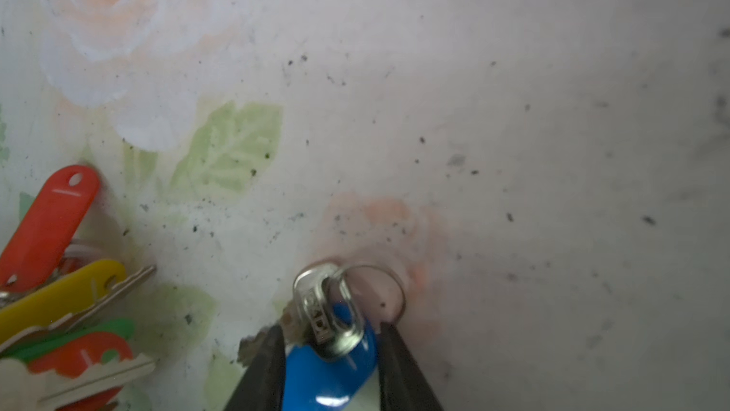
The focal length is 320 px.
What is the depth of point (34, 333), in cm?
10.4
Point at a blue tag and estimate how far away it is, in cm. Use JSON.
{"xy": [322, 384], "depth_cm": 9.5}
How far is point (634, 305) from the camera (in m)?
0.08
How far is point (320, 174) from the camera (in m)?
0.10
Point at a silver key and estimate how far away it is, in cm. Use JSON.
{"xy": [15, 398], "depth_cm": 9.4}
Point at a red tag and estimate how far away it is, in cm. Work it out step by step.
Position in the image: (28, 262)
Edges: (24, 216), (69, 243)
Apparent size = √((69 − 24)² + (243 − 216)²) = 52 px
Actual size ≈ 2.0 cm
Depth = focal length × actual size ÷ apparent size = 320 × 2.0 ÷ 52 = 12.3 cm
